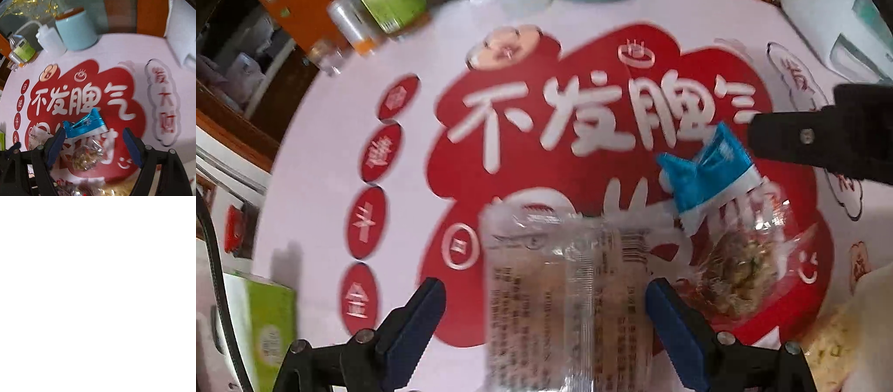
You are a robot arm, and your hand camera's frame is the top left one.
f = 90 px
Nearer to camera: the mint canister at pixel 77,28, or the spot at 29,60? Closer: the mint canister at pixel 77,28
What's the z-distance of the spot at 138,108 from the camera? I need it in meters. 0.176 meters from the camera.
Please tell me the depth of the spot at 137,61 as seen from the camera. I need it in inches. I'd say 8.5 inches.
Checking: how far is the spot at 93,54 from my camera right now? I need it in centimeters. Looks like 25.3 centimeters.
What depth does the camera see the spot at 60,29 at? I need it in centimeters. Depth: 19.1 centimeters.
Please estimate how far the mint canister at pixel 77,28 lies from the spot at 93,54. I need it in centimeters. 9.2 centimeters or so.
